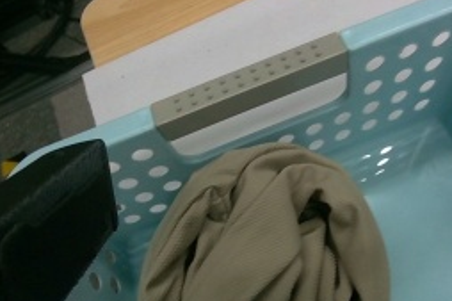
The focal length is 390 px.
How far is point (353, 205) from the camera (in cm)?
14.1
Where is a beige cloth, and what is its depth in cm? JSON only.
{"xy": [266, 285], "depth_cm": 12.6}
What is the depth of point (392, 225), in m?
0.203
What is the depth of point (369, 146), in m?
0.218
